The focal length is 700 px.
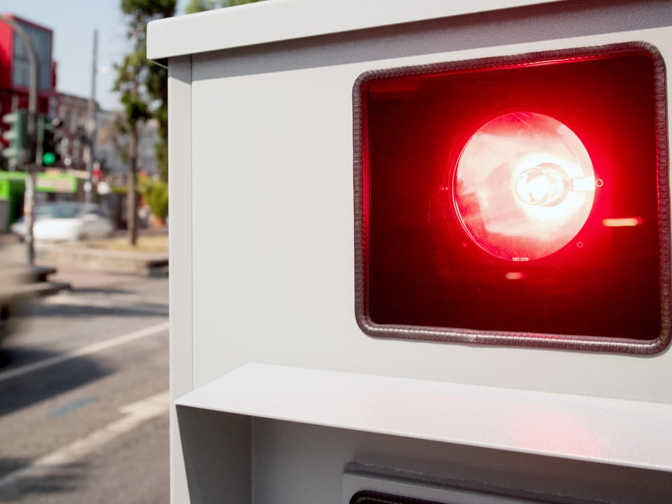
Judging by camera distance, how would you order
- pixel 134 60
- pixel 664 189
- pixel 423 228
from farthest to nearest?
pixel 134 60 → pixel 423 228 → pixel 664 189

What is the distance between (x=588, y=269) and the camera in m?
1.09

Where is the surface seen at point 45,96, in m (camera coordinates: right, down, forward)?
(-20.42, -10.94, 50.08)

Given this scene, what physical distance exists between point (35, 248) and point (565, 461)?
2227cm

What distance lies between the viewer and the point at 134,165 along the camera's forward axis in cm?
2210

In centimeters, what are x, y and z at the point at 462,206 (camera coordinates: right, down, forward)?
(22, -8, 120)

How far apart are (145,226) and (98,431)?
36842 millimetres

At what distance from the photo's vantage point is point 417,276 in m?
1.22

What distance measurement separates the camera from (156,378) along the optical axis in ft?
22.4

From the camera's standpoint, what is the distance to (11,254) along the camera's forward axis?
24.9 feet

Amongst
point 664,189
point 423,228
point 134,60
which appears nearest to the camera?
point 664,189

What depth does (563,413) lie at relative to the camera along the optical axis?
3.33 ft

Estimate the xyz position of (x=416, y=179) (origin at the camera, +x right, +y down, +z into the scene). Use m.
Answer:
(0.14, -0.13, 1.21)

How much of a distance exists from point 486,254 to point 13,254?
748 centimetres

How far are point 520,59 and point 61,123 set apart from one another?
14.2 meters

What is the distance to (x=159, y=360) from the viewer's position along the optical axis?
7.61 m

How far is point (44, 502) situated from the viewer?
13.5 feet

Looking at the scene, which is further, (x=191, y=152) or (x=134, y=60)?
(x=134, y=60)

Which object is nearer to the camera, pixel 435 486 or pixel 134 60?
pixel 435 486

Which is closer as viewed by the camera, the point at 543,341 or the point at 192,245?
the point at 543,341

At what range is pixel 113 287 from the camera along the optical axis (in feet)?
47.2

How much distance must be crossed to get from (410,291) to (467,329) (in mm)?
118

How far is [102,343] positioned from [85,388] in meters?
2.13
